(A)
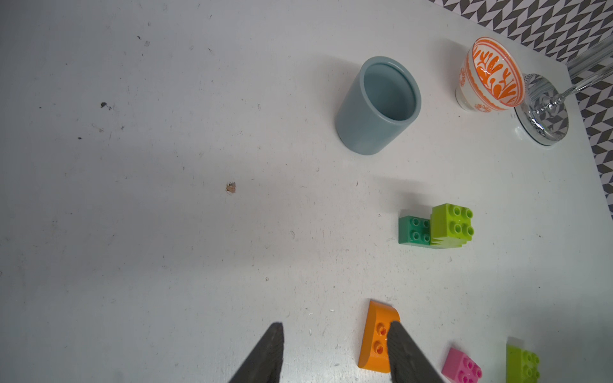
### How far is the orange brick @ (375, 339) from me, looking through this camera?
I'd estimate 226mm.

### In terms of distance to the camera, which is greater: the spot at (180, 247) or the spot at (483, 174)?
Probably the spot at (483, 174).

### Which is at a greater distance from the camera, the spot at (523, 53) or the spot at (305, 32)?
Looks like the spot at (523, 53).

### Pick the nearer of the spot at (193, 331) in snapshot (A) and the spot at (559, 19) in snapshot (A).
The spot at (193, 331) in snapshot (A) is closer.

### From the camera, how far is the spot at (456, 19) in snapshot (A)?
The depth is 441mm.

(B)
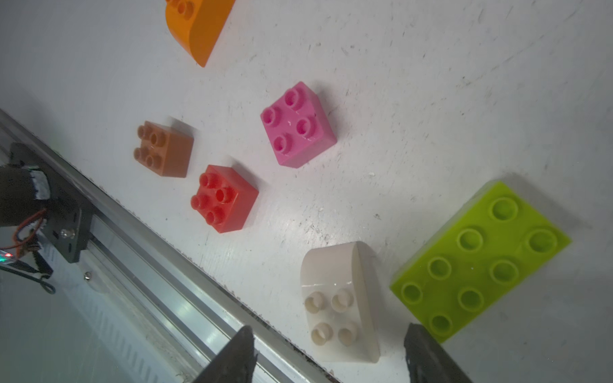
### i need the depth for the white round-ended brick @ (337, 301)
112mm.

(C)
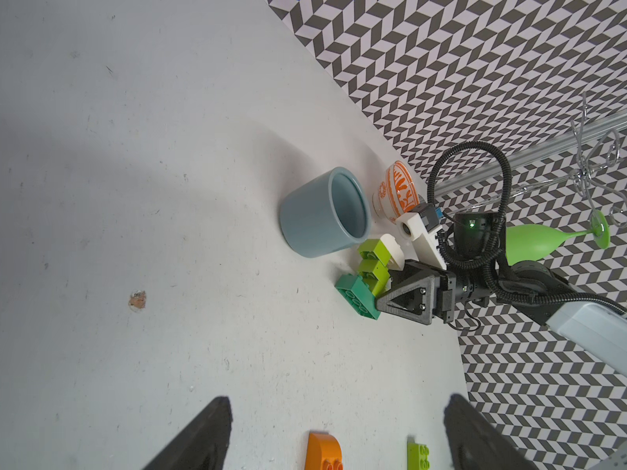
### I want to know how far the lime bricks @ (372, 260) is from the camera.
357mm or so.

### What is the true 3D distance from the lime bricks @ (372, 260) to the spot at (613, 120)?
Just about 792mm.

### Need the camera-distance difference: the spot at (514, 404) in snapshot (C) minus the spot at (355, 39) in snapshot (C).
198mm farther.

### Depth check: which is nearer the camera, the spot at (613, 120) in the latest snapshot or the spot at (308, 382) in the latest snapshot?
The spot at (308, 382) in the latest snapshot, I think.

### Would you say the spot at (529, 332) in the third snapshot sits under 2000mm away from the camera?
Yep

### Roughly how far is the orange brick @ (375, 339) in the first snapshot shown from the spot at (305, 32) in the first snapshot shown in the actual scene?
approx 377mm

